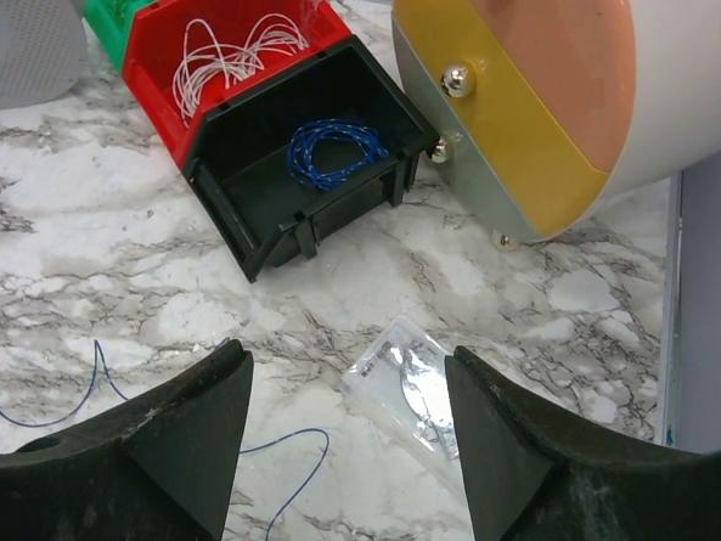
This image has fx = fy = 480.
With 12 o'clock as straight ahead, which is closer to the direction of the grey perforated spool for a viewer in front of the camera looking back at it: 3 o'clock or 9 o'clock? 3 o'clock.
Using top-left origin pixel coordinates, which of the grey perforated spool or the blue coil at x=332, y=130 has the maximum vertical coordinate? The blue coil.
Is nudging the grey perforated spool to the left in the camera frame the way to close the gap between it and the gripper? No.
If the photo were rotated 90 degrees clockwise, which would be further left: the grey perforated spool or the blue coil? The blue coil.
